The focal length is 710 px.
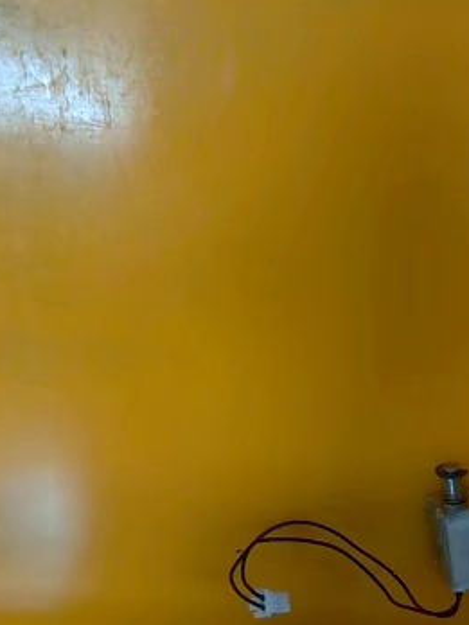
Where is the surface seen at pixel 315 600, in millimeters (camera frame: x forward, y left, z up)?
(166, -19, -69)

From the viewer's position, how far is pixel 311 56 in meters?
0.134

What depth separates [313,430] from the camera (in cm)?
15.4

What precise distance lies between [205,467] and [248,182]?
62mm

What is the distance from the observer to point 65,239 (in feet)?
0.458

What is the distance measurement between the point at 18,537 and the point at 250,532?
0.052 meters

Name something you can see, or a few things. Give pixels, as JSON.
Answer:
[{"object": "thin black cable", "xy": [358, 557]}]

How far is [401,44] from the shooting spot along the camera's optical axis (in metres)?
0.135

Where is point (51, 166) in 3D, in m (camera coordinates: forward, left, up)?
(0.136, 0.035, 0.028)

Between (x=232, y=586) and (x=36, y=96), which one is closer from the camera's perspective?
(x=36, y=96)

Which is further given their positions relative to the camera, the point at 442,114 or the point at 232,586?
the point at 232,586

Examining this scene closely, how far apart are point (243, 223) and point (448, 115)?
1.76 inches

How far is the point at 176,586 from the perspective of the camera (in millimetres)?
162

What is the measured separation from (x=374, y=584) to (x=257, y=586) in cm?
2.8

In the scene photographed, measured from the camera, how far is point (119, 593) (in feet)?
0.530

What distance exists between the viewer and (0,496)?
6.02 inches

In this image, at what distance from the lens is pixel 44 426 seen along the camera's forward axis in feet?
0.489

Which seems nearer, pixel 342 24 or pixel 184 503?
pixel 342 24
